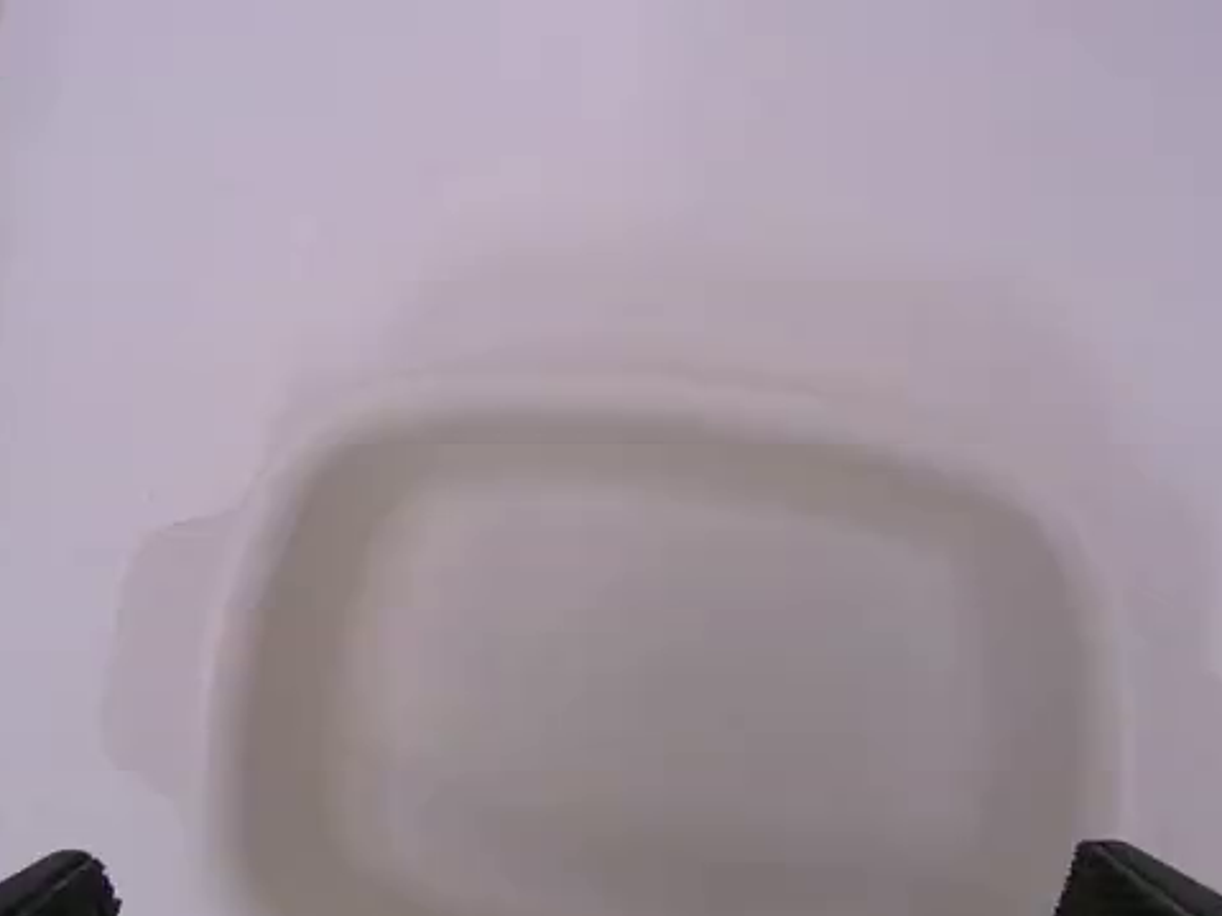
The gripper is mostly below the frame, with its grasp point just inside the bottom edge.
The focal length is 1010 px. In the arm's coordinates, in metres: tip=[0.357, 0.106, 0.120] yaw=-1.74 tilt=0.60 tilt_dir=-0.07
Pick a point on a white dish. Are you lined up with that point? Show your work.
White dish: at (659, 682)
Spot straight below the gripper: (636, 768)
Gap right in the picture ≈ 0.006 m
Gap up in the picture ≈ 0.021 m
Picture right, in the arm's axes = (cos(yaw), sin(yaw)) = (cos(-1.74), sin(-1.74)) = (-0.168, -0.986)
Picture up, in the arm's axes = (-sin(yaw), cos(yaw)) = (0.986, -0.168)
Move = gap right × picture right + gap up × picture up = 0.006 × (-0.168, -0.986) + 0.021 × (0.986, -0.168) = (0.020, -0.009) m
New position = tip + move = (0.357, 0.106) + (0.020, -0.009) = (0.377, 0.097) m
Length of the move = √(0.020² + (-0.009)²) = 0.022 m
Lined up (within 0.02 m)? 0.022 ≥ 0.02, so no
